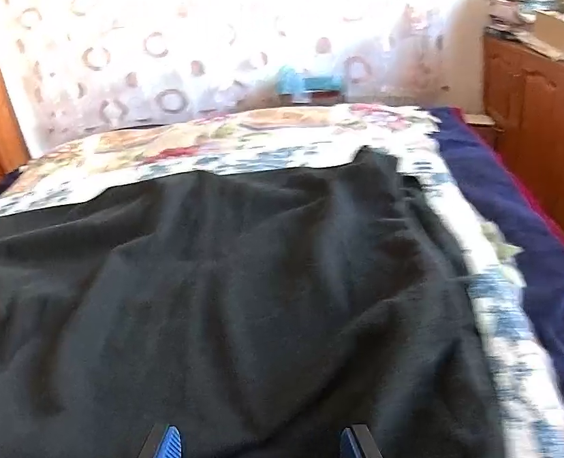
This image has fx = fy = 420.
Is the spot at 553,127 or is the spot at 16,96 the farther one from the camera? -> the spot at 16,96
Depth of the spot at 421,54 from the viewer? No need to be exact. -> 6 feet
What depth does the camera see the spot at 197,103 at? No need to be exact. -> 6 feet
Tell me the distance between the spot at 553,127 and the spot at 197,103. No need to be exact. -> 5 feet
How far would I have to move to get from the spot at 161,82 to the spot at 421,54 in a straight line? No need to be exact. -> 4 feet
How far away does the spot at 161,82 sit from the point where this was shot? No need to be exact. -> 6 feet
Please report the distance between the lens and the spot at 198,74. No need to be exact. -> 6 feet
